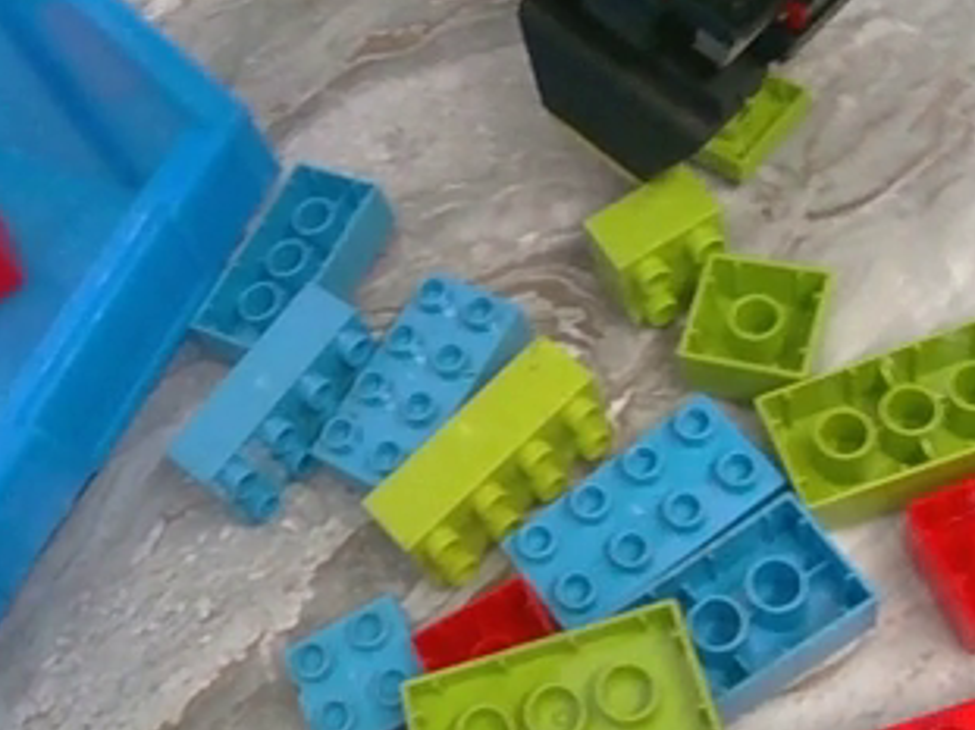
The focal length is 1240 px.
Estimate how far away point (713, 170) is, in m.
0.361
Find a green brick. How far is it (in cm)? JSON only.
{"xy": [885, 430], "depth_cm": 28.8}
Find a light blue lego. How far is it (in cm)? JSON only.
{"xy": [456, 336], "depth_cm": 34.1}
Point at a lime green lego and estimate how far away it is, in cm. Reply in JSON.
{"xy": [572, 712], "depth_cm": 26.7}
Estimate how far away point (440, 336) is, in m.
0.343
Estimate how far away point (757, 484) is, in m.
0.292
